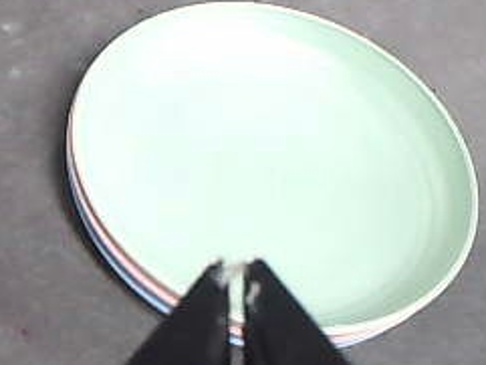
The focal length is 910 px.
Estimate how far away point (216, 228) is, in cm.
44.9
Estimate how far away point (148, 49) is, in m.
0.49
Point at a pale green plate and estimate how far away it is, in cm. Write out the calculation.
Location: (243, 132)
Opposite edges: (71, 117), (475, 205)
Apparent size = sqrt((475 - 71)**2 + (205 - 117)**2) = 413 px
Physical size ~ 20.8 cm
Depth = focal length * physical size / apparent size = 910 * 20.8 / 413 = 45.8 cm
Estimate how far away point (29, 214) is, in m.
0.43
